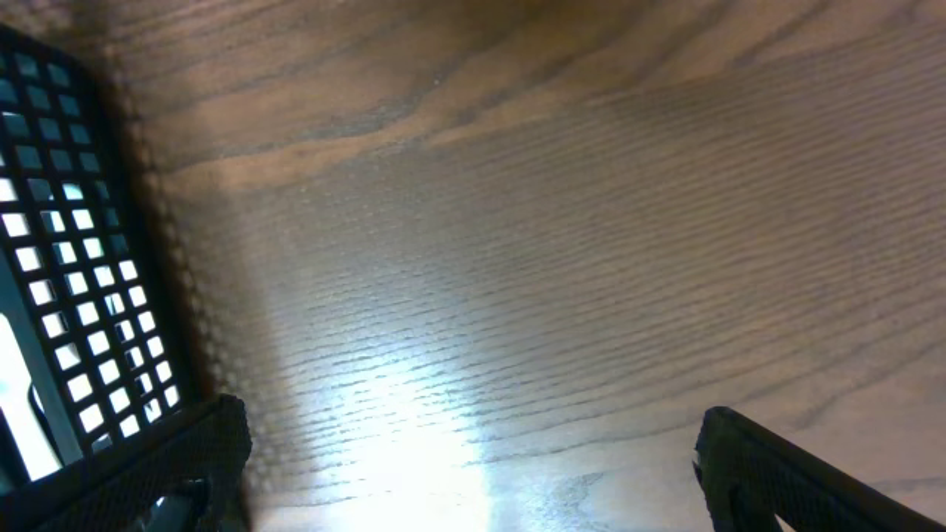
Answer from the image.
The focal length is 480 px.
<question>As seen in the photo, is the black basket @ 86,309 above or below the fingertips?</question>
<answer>above</answer>
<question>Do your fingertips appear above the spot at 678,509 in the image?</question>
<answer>yes</answer>
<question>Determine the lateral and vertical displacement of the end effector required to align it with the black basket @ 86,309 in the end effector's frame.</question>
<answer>149 millimetres left, 22 millimetres down</answer>
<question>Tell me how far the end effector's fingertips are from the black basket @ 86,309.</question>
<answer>174 millimetres</answer>
